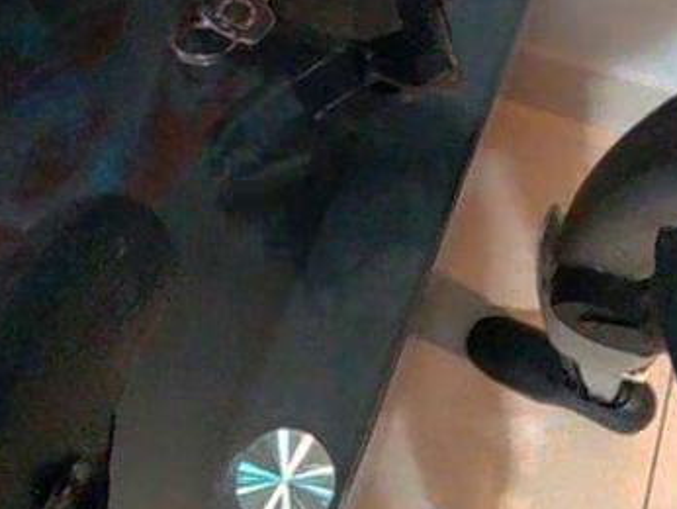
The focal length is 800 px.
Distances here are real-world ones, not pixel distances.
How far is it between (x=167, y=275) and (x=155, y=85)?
0.183 m

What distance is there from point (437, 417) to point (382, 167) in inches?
21.84

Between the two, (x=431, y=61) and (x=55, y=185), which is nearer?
(x=431, y=61)

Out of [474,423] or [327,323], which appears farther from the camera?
[474,423]

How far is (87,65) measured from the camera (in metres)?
0.271

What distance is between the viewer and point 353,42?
0.855ft

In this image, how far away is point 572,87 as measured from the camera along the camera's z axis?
86.7 centimetres

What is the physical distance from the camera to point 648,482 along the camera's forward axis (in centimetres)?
74.8

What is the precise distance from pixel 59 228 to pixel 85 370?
1.6cm

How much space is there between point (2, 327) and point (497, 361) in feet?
2.392

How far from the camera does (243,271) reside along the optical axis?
0.810ft

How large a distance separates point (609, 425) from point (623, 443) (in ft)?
0.114

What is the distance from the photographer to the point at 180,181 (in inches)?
10.08

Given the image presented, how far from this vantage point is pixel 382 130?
0.851 feet

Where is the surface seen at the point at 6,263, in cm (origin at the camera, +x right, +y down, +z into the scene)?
(-3.2, 0.1, 7.8)

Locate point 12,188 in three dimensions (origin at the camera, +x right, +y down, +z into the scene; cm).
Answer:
(-10.6, -2.1, 25.7)

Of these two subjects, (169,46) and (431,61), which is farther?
(169,46)

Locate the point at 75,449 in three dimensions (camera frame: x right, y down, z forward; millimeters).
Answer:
(-25, 18, 77)

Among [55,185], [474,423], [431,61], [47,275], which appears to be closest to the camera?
[47,275]

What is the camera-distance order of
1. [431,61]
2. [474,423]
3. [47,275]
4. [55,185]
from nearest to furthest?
1. [47,275]
2. [431,61]
3. [55,185]
4. [474,423]

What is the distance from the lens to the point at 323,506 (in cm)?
22.3

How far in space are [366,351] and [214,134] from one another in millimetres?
87

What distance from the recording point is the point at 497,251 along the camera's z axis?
0.826 metres
